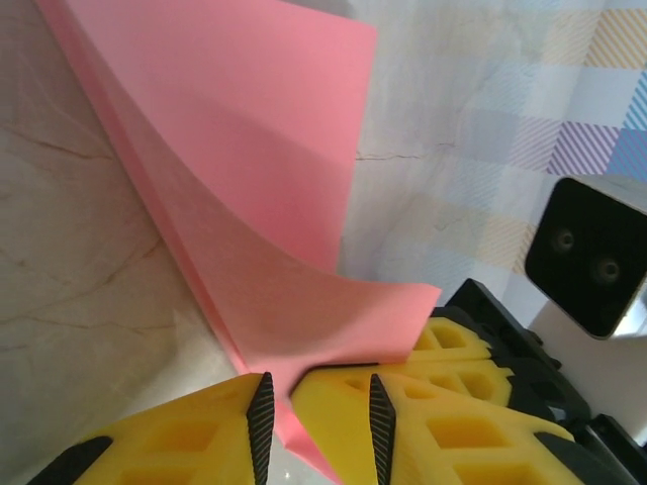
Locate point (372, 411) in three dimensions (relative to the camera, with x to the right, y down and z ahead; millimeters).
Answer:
(13, 38, 90)

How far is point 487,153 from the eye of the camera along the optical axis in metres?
0.275

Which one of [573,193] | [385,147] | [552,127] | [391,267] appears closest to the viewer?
[573,193]

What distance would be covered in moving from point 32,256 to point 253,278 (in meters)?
0.047

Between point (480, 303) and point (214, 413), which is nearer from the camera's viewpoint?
point (214, 413)

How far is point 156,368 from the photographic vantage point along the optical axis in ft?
0.294

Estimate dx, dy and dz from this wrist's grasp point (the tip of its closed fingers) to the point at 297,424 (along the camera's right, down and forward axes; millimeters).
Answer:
(-7, 23, 35)

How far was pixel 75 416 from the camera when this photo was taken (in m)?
0.076

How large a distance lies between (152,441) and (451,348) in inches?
3.84

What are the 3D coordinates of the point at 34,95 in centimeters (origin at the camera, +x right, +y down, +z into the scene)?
(-4.0, -2.1, 5.6)

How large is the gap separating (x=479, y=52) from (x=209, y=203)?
0.589ft

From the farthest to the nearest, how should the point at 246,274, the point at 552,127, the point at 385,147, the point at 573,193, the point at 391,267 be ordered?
the point at 552,127 → the point at 391,267 → the point at 385,147 → the point at 573,193 → the point at 246,274

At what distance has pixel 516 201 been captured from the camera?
0.447 m

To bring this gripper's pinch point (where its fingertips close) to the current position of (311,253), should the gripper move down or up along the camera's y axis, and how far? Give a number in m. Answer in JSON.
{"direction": "up", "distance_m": 0.032}

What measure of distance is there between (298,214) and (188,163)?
0.137 feet

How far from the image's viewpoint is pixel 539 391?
12.1cm

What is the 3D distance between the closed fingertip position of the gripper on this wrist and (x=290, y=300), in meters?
0.024

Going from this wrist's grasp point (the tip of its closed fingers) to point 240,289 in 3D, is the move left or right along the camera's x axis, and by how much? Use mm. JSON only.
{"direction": "left", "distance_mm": 20}

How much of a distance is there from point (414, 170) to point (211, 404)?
0.136 metres

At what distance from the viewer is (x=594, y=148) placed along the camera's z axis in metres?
0.605

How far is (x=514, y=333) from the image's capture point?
0.485 ft

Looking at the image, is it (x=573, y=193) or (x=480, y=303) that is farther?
(x=480, y=303)

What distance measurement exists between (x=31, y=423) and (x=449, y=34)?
0.185 metres

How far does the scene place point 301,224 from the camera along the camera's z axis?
118 millimetres

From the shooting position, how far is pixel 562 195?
130 mm

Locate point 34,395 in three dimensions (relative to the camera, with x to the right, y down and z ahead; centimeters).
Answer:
(-5.0, 2.7, 6.9)
